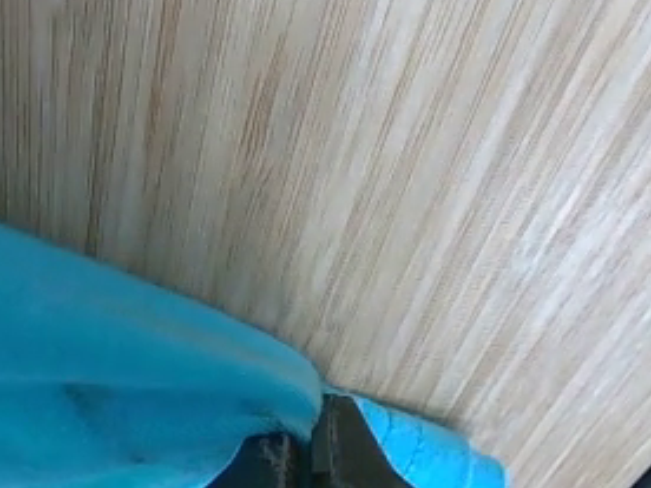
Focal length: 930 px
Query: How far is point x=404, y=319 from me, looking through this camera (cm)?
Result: 14.4 centimetres.
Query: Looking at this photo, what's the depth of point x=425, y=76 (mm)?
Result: 109 millimetres.
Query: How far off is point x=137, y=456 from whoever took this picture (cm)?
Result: 13.4 centimetres.
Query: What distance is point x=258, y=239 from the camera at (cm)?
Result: 12.2 centimetres.
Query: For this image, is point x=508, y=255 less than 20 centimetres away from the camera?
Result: Yes.
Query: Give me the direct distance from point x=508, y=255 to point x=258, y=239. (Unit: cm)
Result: 4.0 centimetres.
